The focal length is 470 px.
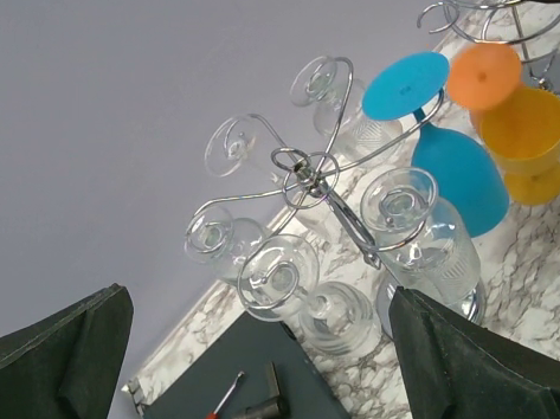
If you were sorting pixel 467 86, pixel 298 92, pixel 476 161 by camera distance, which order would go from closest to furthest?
pixel 476 161
pixel 298 92
pixel 467 86

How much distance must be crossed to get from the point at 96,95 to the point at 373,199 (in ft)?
1.49

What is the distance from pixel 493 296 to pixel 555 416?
0.58m

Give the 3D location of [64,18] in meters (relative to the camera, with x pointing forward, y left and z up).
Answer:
(0.572, 0.260, 0.231)

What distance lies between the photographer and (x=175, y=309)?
2.905ft

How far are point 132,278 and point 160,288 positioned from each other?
0.06m

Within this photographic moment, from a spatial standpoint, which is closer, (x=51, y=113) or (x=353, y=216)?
(x=353, y=216)

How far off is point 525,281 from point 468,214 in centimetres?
21.2

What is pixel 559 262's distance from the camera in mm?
565

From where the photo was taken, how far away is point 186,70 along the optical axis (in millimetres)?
679

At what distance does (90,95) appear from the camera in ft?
2.06

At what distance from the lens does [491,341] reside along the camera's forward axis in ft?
0.31

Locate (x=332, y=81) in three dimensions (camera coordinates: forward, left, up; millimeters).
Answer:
(443, -49, 120)

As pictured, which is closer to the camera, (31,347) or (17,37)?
(31,347)

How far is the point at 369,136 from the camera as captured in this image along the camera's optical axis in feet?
1.48

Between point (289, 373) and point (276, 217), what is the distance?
12.84 inches

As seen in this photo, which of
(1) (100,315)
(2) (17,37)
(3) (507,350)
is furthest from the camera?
(2) (17,37)

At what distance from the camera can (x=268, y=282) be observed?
355mm

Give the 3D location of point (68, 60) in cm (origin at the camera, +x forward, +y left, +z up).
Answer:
(59.6, 26.8, 18.7)

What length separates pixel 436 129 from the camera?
16.50 inches

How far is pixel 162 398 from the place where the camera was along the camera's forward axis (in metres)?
0.75

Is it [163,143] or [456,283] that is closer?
[456,283]

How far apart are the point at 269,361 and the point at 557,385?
638 millimetres
